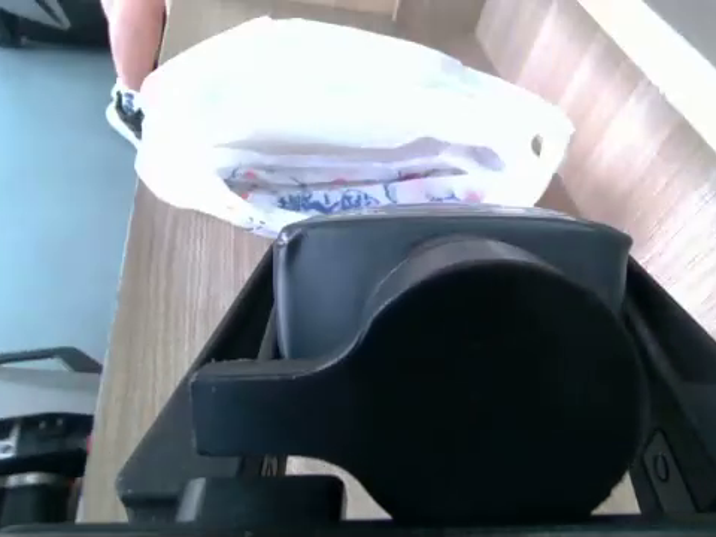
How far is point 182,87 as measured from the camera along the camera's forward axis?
0.416 meters

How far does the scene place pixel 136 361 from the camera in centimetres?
36.5

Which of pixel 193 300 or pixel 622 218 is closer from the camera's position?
pixel 193 300

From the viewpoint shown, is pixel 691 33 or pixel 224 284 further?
pixel 224 284

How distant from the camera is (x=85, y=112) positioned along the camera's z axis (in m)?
1.612

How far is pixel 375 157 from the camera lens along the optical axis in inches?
21.28

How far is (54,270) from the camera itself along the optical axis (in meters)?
1.246

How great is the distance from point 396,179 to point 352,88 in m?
0.109

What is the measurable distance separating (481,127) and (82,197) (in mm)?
1253

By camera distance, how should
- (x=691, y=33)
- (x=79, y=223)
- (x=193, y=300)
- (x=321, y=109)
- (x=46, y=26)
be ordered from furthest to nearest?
(x=46, y=26)
(x=79, y=223)
(x=321, y=109)
(x=193, y=300)
(x=691, y=33)

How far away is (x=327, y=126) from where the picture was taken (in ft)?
1.678

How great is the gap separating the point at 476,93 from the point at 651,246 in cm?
23.9

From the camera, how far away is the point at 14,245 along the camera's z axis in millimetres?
1270

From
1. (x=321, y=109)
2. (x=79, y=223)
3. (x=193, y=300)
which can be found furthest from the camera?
(x=79, y=223)

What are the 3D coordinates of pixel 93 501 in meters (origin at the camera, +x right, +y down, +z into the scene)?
(-0.159, 0.141, 0.304)

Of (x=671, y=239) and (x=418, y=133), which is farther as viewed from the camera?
(x=418, y=133)

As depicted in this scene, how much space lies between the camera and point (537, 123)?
18.09 inches

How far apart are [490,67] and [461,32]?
10.3 centimetres

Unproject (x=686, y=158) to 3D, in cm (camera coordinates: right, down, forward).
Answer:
(30.4, -10.2, 42.2)

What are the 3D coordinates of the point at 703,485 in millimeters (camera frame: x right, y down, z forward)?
(51, 32, 67)

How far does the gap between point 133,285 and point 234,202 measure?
10.9 centimetres

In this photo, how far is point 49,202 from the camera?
4.497 ft

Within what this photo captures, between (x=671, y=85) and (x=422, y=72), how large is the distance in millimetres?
265
